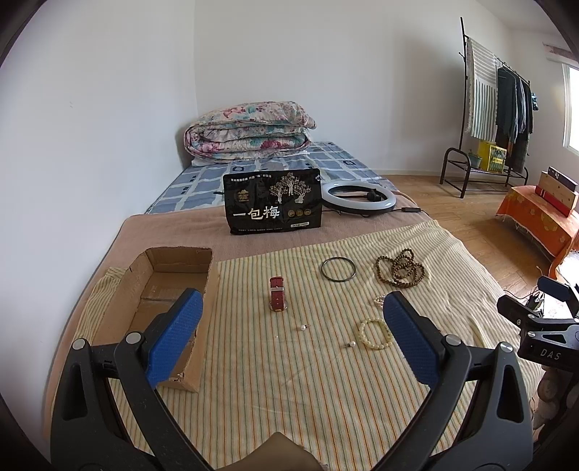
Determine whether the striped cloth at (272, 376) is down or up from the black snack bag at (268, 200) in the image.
down
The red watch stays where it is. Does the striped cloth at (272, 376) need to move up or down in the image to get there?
up
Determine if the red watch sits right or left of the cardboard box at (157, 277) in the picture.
right
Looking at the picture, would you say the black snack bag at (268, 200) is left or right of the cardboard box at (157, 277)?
right
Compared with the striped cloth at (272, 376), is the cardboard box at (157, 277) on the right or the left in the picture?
left
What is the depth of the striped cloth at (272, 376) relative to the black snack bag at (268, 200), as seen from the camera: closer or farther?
closer
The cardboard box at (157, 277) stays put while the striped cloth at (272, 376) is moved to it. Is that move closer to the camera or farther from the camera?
farther
